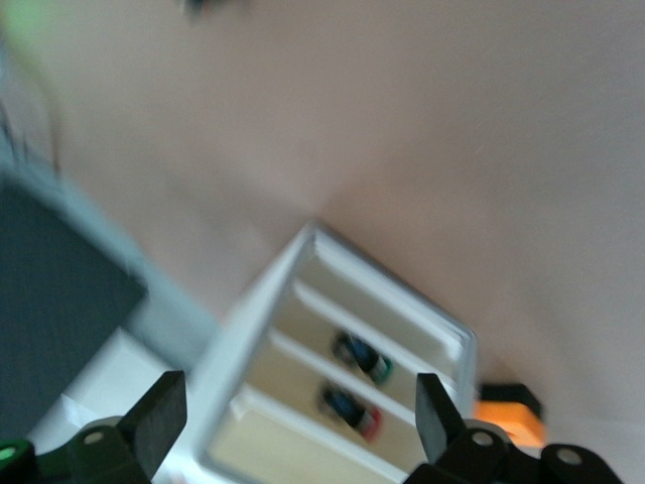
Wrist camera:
Depth to the surface at (445, 142), please.
It's about 14.0 inches away.
Work out how far the button at pixel (355, 411) is from the camera's viewpoint.
It's roughly 18.0 inches from the lens.
Estimate the distance from the camera to the surface at (313, 228).
It's roughly 19.4 inches from the lens.
